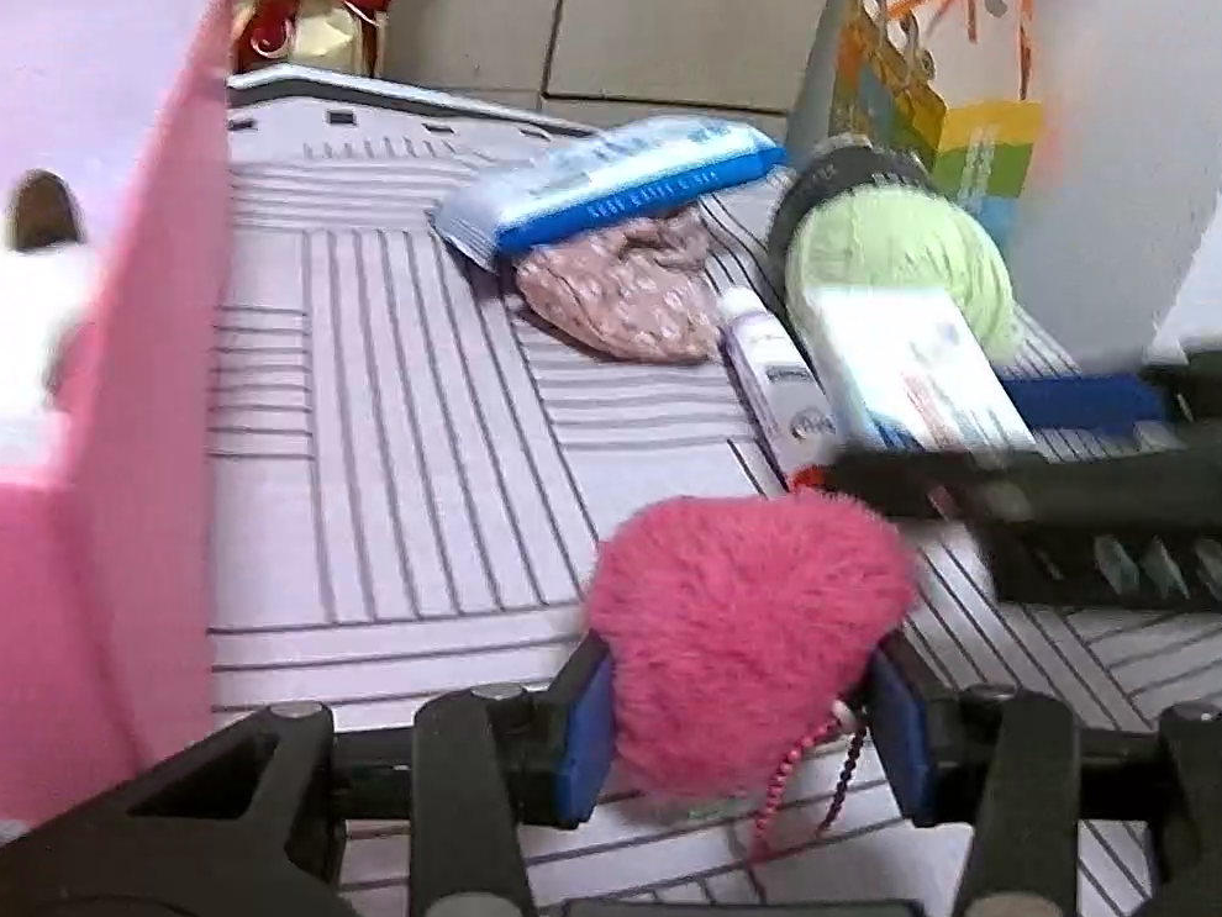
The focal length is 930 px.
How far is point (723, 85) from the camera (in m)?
1.117
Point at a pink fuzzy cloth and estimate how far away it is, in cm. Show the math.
Pixel: (737, 618)
Endpoints: (745, 499), (760, 785)
Size in pixels = √((760 - 745)² + (785 - 499)²) = 286 px
Physical size ≈ 4.7 cm
Depth = focal length · physical size / size in pixels = 930 · 4.7 / 286 = 15.3 cm
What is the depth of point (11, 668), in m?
0.068
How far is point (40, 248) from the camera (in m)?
0.145
